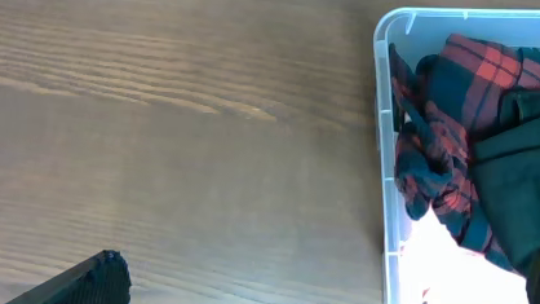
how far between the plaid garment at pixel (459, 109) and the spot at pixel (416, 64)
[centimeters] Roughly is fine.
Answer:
7 cm.
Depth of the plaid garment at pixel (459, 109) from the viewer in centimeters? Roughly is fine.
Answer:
31 cm.
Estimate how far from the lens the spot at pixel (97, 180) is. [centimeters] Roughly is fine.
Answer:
45 cm.
